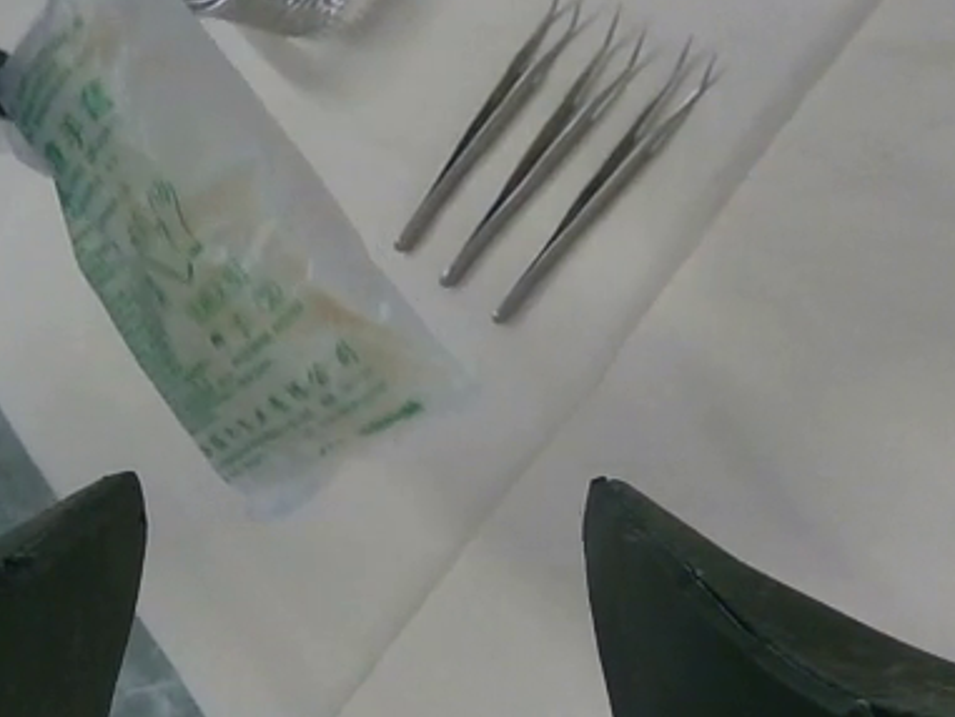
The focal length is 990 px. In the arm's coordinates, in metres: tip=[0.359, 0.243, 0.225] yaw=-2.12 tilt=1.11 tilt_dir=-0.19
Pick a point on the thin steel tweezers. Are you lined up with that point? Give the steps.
Thin steel tweezers: at (585, 106)
Going straight down, the gripper lands at: (753, 499)
Offset right in the image ≈ -0.053 m
Offset up in the image ≈ 0.142 m
Image right, in the arm's axes = (cos(yaw), sin(yaw)) = (cos(-2.12), sin(-2.12)) = (-0.522, -0.853)
Image up, in the arm's axes = (-sin(yaw), cos(yaw)) = (0.853, -0.522)
Move = offset right × image right + offset up × image up = -0.053 × (-0.522, -0.853) + 0.142 × (0.853, -0.522) = (0.149, -0.029) m
New position = tip + move = (0.359, 0.243) + (0.149, -0.029) = (0.508, 0.214) m
Length of the move = √(0.149² + (-0.029)²) = 0.152 m
Lined up (within 0.02 m)? 0.152 ≥ 0.02, so no
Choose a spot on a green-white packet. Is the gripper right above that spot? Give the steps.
Green-white packet: at (239, 287)
Going straight down, the gripper lands at: (753, 499)
Offset right in the image ≈ -0.029 m
Offset up in the image ≈ 0.036 m
Image right, in the arm's axes = (cos(yaw), sin(yaw)) = (cos(-2.12), sin(-2.12)) = (-0.522, -0.853)
Image up, in the arm's axes = (-sin(yaw), cos(yaw)) = (0.853, -0.522)
Move = offset right × image right + offset up × image up = -0.029 × (-0.522, -0.853) + 0.036 × (0.853, -0.522) = (0.046, 0.006) m
New position = tip + move = (0.359, 0.243) + (0.046, 0.006) = (0.405, 0.249) m
Length of the move = √(0.046² + 0.006²) = 0.046 m
Lined up (within 0.02 m)? 0.046 ≥ 0.02, so no
